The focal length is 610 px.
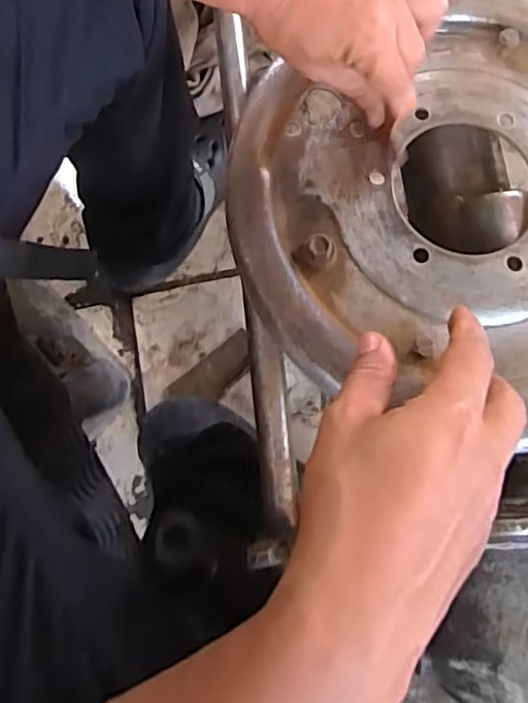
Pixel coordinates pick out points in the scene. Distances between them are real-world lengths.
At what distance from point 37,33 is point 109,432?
506mm

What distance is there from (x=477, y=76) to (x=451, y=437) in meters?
0.263

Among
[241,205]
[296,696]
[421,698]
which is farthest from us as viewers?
[421,698]

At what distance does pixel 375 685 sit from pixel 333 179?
256 mm

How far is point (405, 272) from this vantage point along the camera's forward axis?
37.6 centimetres

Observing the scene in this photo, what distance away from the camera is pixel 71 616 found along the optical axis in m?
0.337

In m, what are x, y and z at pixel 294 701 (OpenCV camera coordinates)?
(0.011, 0.100, 0.238)

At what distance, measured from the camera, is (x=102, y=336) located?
0.748 meters

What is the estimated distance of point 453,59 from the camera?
0.388m

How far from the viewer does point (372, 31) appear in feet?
0.951

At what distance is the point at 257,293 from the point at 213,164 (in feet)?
1.129

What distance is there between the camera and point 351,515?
0.251m

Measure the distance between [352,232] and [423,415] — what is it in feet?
0.500

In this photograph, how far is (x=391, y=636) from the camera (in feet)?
0.799

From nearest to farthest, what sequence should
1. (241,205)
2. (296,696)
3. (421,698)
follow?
(296,696) → (241,205) → (421,698)

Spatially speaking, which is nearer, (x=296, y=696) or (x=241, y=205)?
(x=296, y=696)

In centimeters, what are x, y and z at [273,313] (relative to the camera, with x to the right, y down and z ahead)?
(0.6, -2.8, 36.8)

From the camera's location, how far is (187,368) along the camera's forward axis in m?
0.748

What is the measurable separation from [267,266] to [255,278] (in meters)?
0.011

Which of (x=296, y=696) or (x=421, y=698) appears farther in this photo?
(x=421, y=698)

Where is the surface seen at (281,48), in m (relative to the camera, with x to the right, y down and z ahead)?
(0.009, -0.173, 0.315)

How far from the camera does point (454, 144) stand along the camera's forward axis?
16.05 inches
